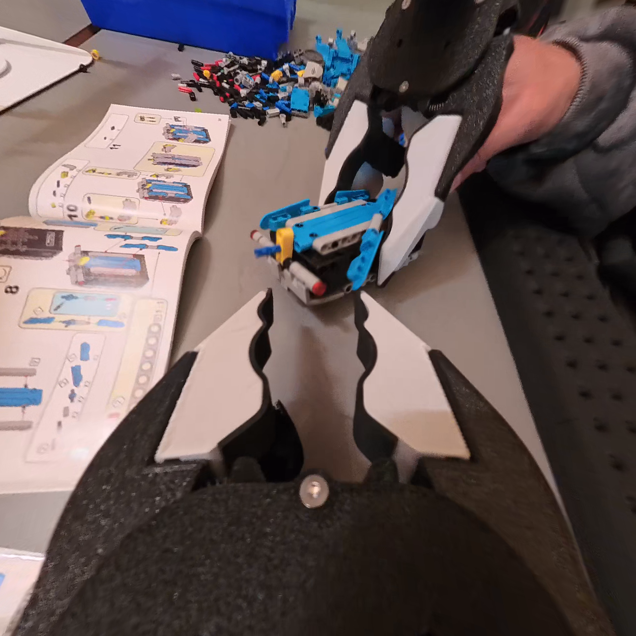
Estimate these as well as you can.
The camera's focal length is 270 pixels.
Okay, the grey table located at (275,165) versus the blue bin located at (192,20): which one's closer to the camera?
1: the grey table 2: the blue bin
1
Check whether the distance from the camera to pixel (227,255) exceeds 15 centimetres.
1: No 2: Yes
2
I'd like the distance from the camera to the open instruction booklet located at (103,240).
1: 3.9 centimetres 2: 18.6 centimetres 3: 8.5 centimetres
2
